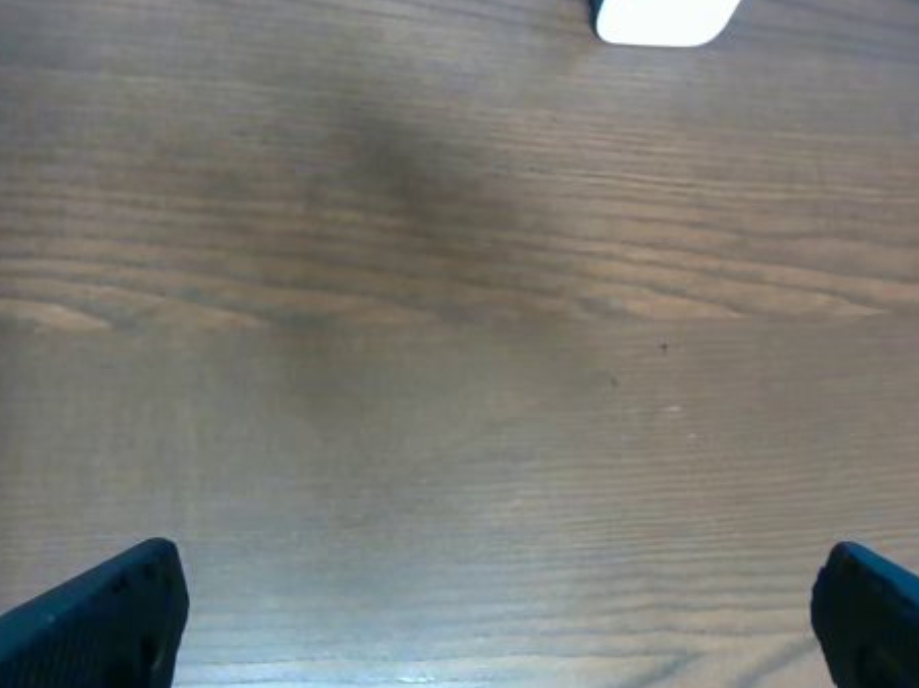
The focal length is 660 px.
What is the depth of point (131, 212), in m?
0.34
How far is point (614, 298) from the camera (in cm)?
38.2
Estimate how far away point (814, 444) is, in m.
0.39
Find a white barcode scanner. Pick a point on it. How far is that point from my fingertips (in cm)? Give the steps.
Where the fingertips would meet: at (491, 578), depth ≈ 9.5 cm
White barcode scanner: at (657, 11), depth ≈ 40.4 cm
Forward = object depth - fingertip depth = 40.4 - 9.5 = 30.9 cm
Right of the fingertips ≈ 9.9 cm
Down from the fingertips ≈ -23.9 cm
Distance = sqrt(forward^2 + right^2 + down^2) = sqrt(30.9^2 + 9.9^2 + (-23.9)^2) = 40.3 cm
